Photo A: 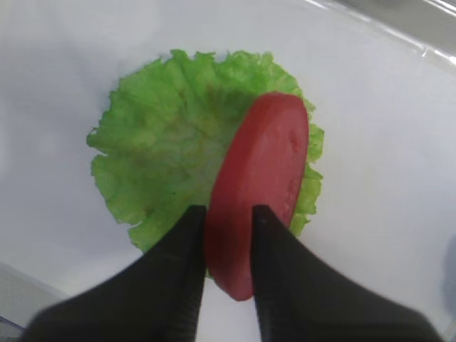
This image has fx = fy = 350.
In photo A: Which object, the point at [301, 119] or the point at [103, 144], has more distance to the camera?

point at [103, 144]

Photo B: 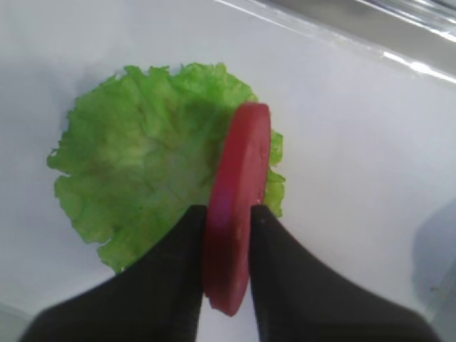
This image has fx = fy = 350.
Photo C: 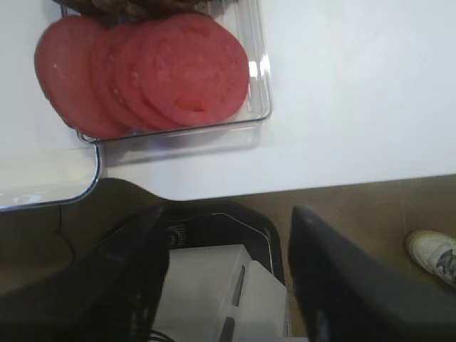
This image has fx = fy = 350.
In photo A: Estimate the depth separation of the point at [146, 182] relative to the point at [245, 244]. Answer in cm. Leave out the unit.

6.9

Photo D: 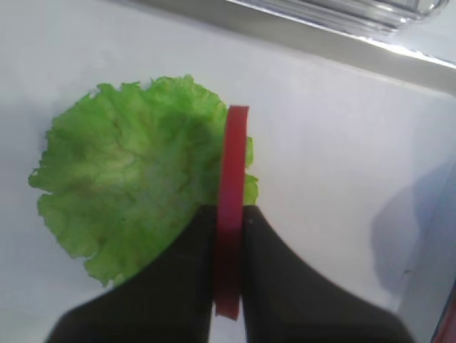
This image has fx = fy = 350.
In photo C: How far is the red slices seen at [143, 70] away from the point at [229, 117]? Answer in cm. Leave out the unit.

6.7

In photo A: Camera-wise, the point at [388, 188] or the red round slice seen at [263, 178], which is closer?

red round slice seen at [263, 178]

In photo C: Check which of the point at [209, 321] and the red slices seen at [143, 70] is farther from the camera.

point at [209, 321]

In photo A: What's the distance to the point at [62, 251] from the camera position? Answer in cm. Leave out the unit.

21.9

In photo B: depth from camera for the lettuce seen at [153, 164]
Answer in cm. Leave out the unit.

18.9

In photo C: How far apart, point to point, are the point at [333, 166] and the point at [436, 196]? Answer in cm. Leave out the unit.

97.2

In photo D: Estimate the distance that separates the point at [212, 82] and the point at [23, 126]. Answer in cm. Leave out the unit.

11.3

